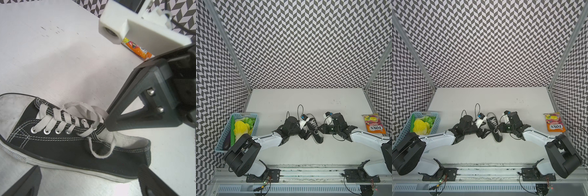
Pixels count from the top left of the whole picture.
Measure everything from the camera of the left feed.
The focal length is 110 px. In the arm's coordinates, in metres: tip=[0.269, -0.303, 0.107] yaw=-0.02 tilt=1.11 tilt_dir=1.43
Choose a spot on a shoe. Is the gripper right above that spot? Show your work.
Shoe: at (62, 149)
Where the gripper would land: (67, 175)
Offset right in the picture ≈ -0.013 m
Offset up in the picture ≈ 0.030 m
Picture right, in the arm's axes = (cos(yaw), sin(yaw)) = (cos(-0.02), sin(-0.02)) = (1.000, -0.020)
Picture up, in the arm's axes = (-sin(yaw), cos(yaw)) = (0.020, 1.000)
Move = offset right × picture right + offset up × picture up = -0.013 × (1.000, -0.020) + 0.030 × (0.020, 1.000) = (-0.012, 0.030) m
Goal = tip + move = (0.269, -0.303) + (-0.012, 0.030) = (0.257, -0.273) m
Distance to move = √((-0.012)² + 0.030²) = 0.032 m
Lined up (within 0.02 m)? 0.032 ≥ 0.02, so no
